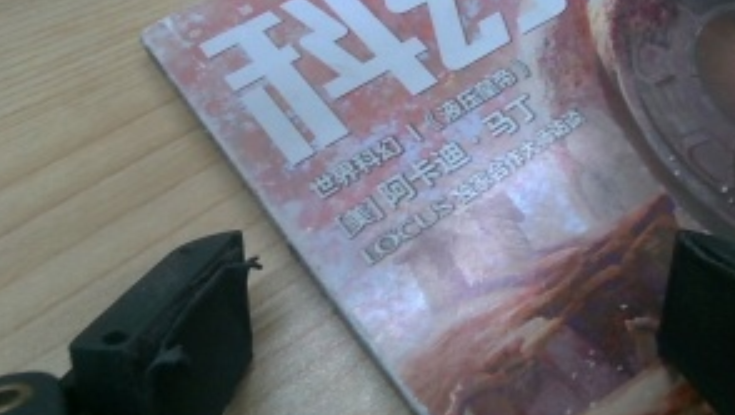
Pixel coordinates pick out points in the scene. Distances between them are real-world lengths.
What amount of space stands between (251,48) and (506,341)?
0.284 ft

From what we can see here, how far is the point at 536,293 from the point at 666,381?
0.091 ft

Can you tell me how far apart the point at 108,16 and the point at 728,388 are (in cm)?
15.5

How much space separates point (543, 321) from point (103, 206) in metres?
0.093

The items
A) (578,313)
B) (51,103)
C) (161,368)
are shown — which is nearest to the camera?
(161,368)

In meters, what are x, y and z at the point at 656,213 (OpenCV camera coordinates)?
(0.060, 0.001, 0.110)

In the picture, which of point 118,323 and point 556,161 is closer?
point 118,323

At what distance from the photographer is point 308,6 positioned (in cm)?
13.5

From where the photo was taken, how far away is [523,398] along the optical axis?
9.3 centimetres

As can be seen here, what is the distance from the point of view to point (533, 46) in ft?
0.428

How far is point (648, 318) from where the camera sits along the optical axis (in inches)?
3.92

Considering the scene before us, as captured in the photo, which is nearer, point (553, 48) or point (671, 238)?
point (671, 238)

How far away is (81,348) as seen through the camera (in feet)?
0.203

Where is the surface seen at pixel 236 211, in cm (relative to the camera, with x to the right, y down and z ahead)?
(-2.8, 0.1, 11.8)

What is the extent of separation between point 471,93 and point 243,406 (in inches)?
3.21

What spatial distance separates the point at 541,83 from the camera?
125 millimetres

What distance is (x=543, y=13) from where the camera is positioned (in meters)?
0.135

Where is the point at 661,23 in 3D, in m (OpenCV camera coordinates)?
(0.074, -0.046, 0.134)

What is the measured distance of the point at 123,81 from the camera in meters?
0.134

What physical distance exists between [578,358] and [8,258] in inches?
4.46

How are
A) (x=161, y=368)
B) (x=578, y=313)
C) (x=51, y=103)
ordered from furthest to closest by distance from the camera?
(x=51, y=103), (x=578, y=313), (x=161, y=368)

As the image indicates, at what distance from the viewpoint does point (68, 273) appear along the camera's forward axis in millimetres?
111

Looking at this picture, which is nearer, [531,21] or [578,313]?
[578,313]
